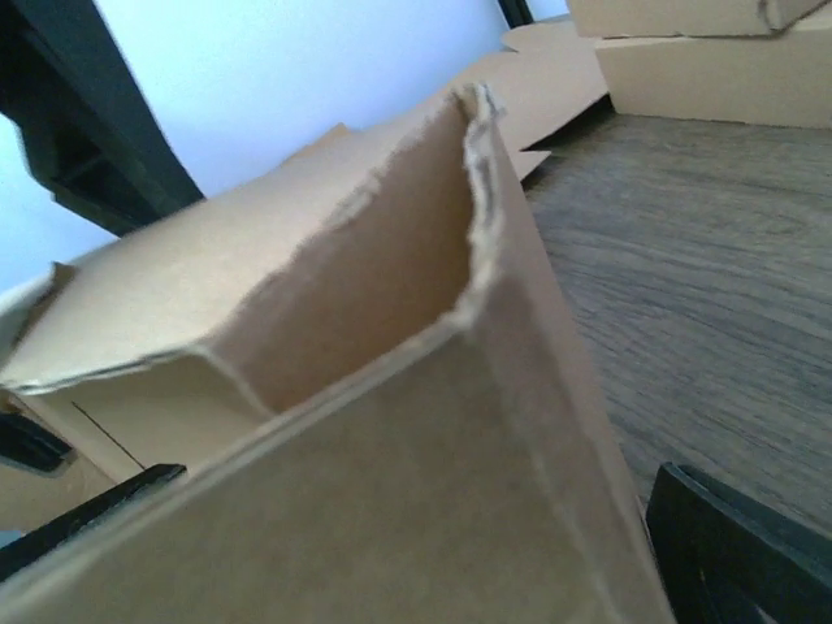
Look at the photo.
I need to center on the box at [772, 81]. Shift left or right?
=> The side of the gripper that the box at [772, 81] is on is the right.
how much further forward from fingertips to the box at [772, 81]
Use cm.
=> Along the tool axis, the box at [772, 81] sits beyond the tool tip by 25.6 centimeters.
